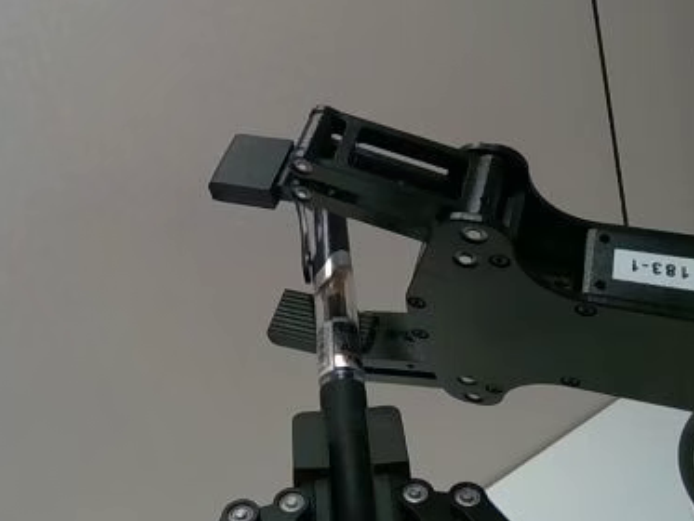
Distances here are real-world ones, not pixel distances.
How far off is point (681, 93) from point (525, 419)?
26.3 centimeters

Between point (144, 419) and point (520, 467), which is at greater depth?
Point (520, 467)

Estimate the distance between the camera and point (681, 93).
53.6 centimeters

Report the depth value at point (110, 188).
32.5 centimeters

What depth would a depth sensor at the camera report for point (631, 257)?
17.9 centimeters

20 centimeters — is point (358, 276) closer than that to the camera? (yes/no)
No

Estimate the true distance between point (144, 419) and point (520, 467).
25.6 centimeters

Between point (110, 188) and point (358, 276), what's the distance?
14.3 centimeters

